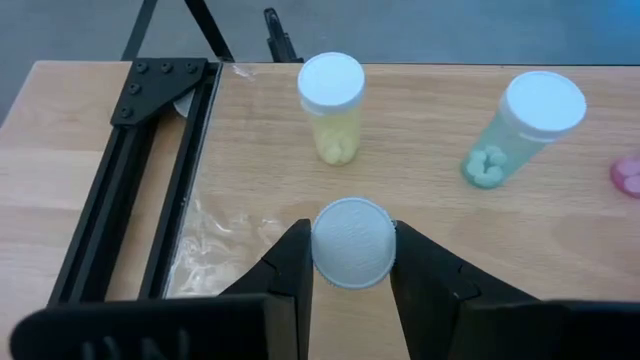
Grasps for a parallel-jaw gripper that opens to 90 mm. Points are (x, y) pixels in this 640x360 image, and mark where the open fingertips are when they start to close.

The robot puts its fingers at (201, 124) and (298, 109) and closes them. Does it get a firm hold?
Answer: No

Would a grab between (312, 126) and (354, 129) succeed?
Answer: No

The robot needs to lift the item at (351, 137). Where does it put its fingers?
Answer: [[283, 125], [385, 114]]

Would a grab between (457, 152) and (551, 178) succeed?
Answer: Yes

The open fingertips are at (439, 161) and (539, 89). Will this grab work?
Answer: Yes

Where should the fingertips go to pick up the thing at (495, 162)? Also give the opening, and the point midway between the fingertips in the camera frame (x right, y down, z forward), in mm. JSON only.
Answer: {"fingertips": [[462, 108], [559, 176]], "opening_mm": 49, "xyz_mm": [82, -18, 143]}

